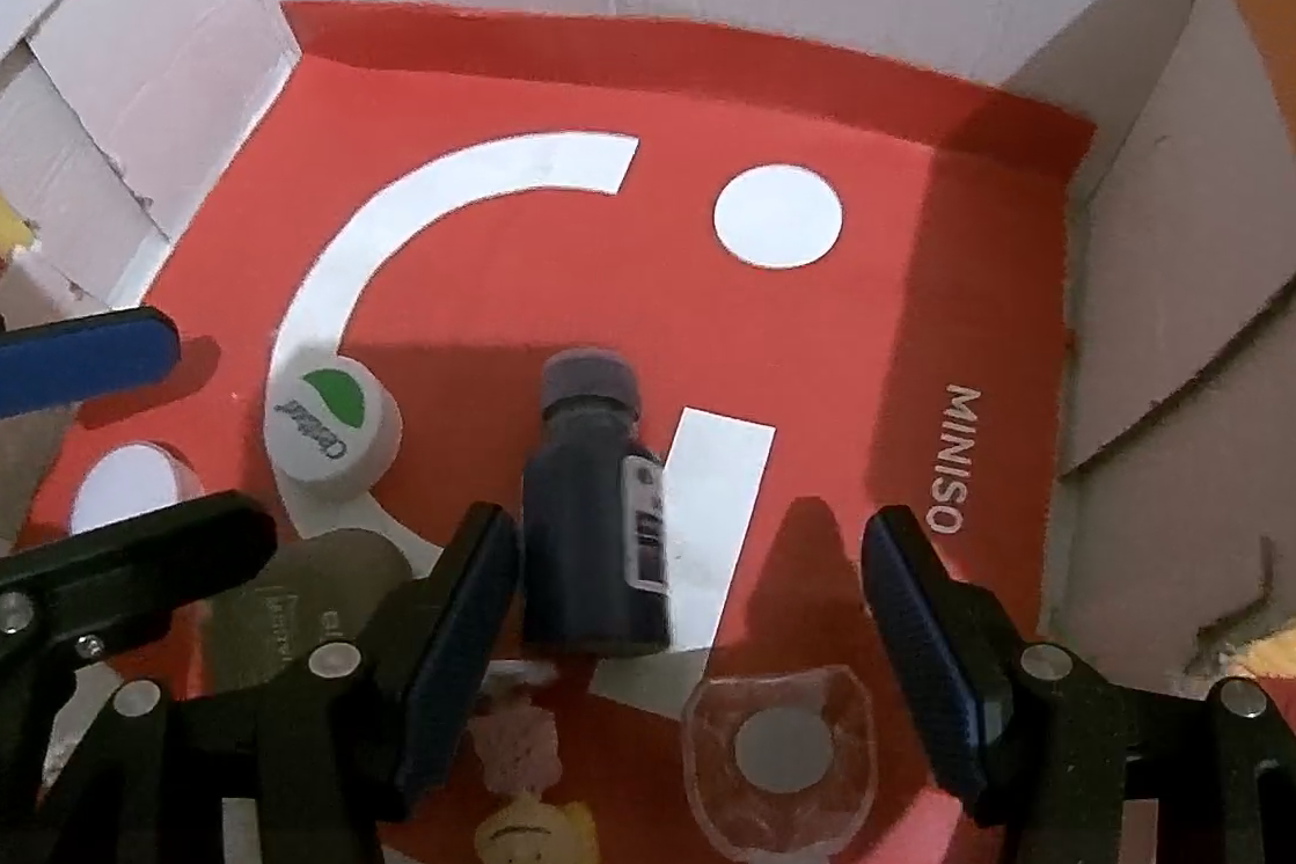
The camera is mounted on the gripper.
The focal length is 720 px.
> will need to grip the dark bottle, how wide is it
Answer in centimeters.
2.5 cm.
> What's the distance from my viewpoint to the dark bottle? Answer in centimeters.
12.2 cm.
